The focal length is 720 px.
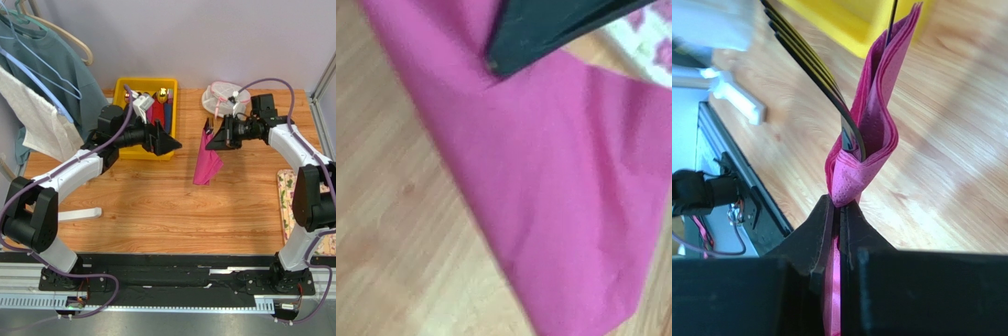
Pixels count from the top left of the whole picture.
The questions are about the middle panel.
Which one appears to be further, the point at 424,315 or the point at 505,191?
the point at 424,315

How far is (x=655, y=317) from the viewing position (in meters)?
0.47

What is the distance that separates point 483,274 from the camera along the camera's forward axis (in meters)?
0.41

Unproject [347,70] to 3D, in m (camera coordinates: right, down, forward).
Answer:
(-0.090, -0.056, 0.406)

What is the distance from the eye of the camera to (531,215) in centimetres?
26.3

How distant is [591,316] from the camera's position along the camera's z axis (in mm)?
279

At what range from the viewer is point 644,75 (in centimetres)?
55.7

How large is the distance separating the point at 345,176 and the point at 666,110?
7.15 inches

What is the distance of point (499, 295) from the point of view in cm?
40.7

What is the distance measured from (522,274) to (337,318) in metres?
0.12

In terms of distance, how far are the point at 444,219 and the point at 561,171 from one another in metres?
0.15

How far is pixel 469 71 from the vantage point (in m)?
0.24

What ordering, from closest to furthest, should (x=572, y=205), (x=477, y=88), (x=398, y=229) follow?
(x=477, y=88)
(x=572, y=205)
(x=398, y=229)

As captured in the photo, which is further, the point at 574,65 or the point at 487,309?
the point at 487,309

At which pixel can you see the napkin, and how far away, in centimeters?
[542, 154], 26.0 centimeters

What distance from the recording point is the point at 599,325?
28.2cm

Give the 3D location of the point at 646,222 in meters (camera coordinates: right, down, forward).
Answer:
(0.055, 0.021, 0.283)
